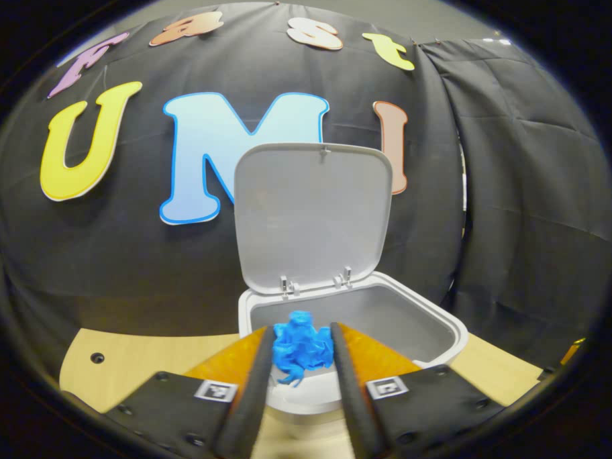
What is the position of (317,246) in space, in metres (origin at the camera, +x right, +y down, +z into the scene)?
(0.015, 0.025, 0.280)

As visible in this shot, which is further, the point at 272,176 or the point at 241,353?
the point at 272,176

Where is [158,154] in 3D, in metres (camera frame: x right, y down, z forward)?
(-0.329, -0.192, 0.370)

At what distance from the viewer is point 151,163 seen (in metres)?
0.368

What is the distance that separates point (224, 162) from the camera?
418 millimetres

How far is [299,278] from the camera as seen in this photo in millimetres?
287

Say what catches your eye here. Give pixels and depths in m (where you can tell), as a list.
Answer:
- grey garbage bin (452,333)
- blue crumpled paper (302,350): 0.110 m

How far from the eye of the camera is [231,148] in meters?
0.416

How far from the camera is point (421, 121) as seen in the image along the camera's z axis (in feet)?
1.865

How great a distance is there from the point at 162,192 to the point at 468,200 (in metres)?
0.890

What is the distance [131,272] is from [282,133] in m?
0.536

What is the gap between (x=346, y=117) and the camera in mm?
504

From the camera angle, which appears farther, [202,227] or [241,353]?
[202,227]

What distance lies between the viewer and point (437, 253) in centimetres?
65.7

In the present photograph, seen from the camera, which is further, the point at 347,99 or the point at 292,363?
the point at 347,99

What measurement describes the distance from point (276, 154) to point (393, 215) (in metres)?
0.481

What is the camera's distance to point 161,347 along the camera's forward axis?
40.6cm

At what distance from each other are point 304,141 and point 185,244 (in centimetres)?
39.1
